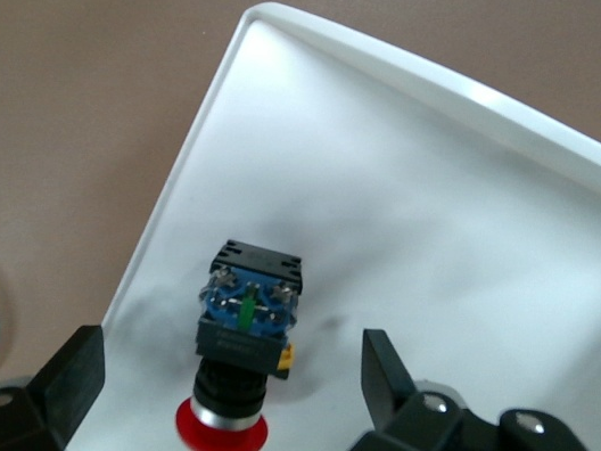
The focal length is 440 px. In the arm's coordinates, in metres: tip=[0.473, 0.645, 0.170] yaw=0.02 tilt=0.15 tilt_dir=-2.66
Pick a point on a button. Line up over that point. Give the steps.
Button: at (245, 320)
Where the gripper would land: (237, 337)
Offset right in the picture ≈ 0.002 m
Offset up in the picture ≈ 0.006 m
Picture right, in the arm's axes = (cos(yaw), sin(yaw)) = (cos(0.02), sin(0.02)) = (1.000, 0.020)
Picture up, in the arm's axes = (-sin(yaw), cos(yaw)) = (-0.020, 1.000)
Move = offset right × picture right + offset up × picture up = 0.002 × (1.000, 0.020) + 0.006 × (-0.020, 1.000) = (0.002, 0.006) m
Target = tip + move = (0.473, 0.645) + (0.002, 0.006) = (0.475, 0.651) m
Distance to move = √(0.002² + 0.006²) = 0.006 m
Lined up to begin with (within 0.02 m)? 0.006 < 0.02, so yes
